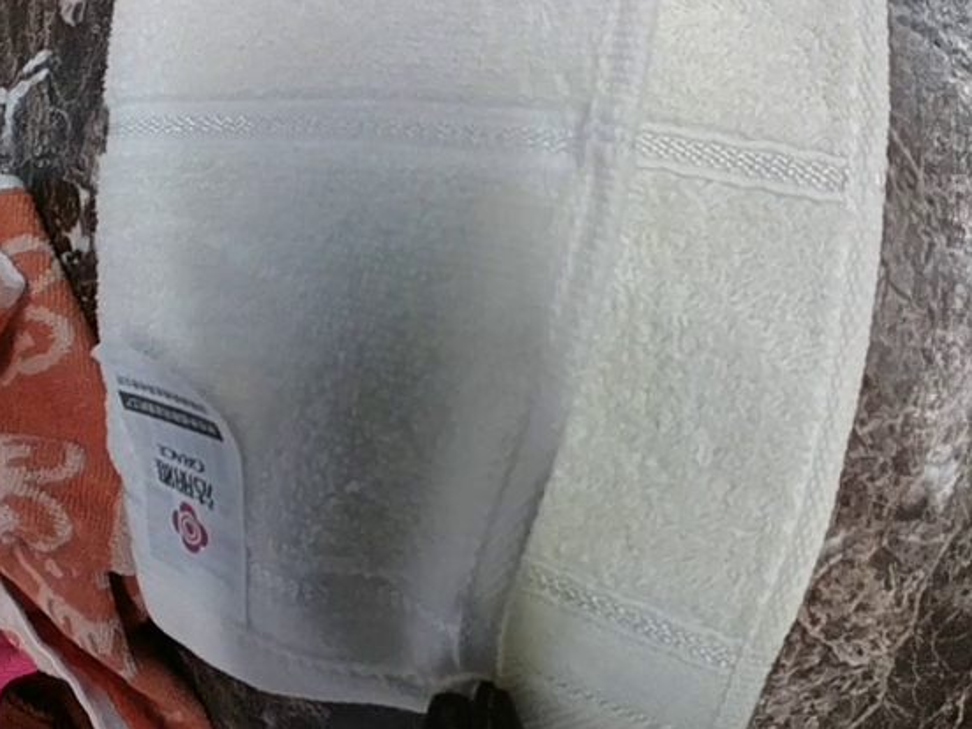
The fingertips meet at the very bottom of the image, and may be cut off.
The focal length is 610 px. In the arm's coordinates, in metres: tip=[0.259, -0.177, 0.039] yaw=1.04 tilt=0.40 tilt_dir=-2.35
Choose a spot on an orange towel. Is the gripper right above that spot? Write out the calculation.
Orange towel: at (18, 525)
Where the gripper would land: (503, 660)
Offset right in the picture: about -0.104 m
Offset up in the picture: about 0.019 m
Picture right, in the arm's axes = (cos(yaw), sin(yaw)) = (cos(1.04), sin(1.04)) = (0.506, 0.862)
Picture up, in the arm's axes = (-sin(yaw), cos(yaw)) = (-0.862, 0.506)
Move = offset right * picture right + offset up * picture up = -0.104 * (0.506, 0.862) + 0.019 * (-0.862, 0.506) = (-0.069, -0.080) m
Goal = tip + move = (0.259, -0.177) + (-0.069, -0.080) = (0.190, -0.257) m
Length of the move = sqrt((-0.069)^2 + (-0.080)^2) = 0.106 m
Lined up (within 0.02 m)? 0.106 >= 0.02, so no
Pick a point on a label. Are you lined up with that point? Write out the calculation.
Label: at (175, 449)
Where the gripper would land: (503, 660)
Offset right in the picture: about -0.070 m
Offset up in the picture: about 0.034 m
Picture right, in the arm's axes = (cos(yaw), sin(yaw)) = (cos(1.04), sin(1.04)) = (0.506, 0.862)
Picture up, in the arm's axes = (-sin(yaw), cos(yaw)) = (-0.862, 0.506)
Move = offset right * picture right + offset up * picture up = -0.070 * (0.506, 0.862) + 0.034 * (-0.862, 0.506) = (-0.065, -0.043) m
Goal = tip + move = (0.259, -0.177) + (-0.065, -0.043) = (0.194, -0.220) m
Length of the move = sqrt((-0.065)^2 + (-0.043)^2) = 0.078 m
Lined up (within 0.02 m)? 0.078 >= 0.02, so no
